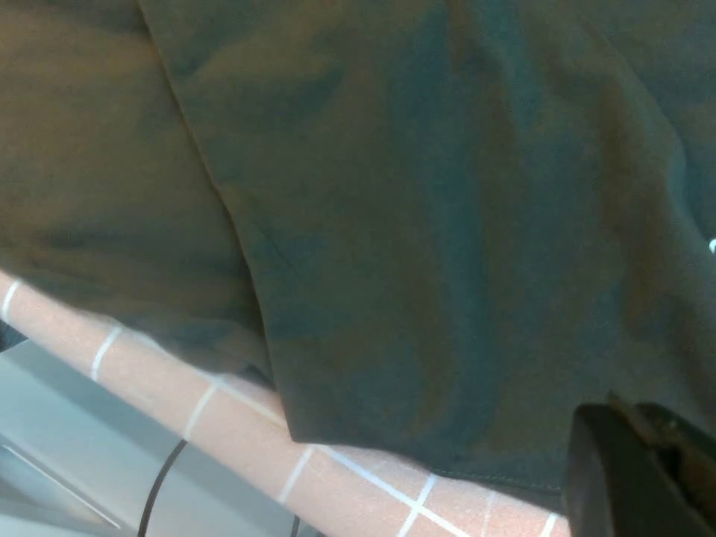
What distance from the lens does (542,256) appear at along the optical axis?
275 mm

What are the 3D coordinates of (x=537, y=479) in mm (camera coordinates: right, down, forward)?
(70, 83, 262)

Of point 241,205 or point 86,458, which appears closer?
point 241,205

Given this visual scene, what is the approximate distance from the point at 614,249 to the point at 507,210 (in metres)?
0.045

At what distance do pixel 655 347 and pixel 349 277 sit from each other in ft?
0.411

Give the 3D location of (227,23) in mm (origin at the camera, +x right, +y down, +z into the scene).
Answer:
(-56, -107, 299)

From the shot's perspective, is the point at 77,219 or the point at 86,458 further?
the point at 86,458

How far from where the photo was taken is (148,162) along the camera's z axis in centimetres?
29.4

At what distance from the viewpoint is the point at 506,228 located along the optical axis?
0.911 ft

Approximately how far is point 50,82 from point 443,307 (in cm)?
19.8

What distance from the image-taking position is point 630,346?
10.55 inches

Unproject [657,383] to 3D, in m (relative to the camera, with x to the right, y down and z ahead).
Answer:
(0.119, 0.046, 0.266)

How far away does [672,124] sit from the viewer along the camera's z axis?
0.915ft

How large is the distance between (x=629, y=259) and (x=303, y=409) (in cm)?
14.3

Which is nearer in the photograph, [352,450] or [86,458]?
[352,450]

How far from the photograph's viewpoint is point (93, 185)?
295 millimetres

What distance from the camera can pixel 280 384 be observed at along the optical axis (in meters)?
0.266

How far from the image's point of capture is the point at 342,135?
28.8cm

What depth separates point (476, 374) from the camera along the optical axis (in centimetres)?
27.0

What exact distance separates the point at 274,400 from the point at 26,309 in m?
0.115

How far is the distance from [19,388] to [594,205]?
0.494m
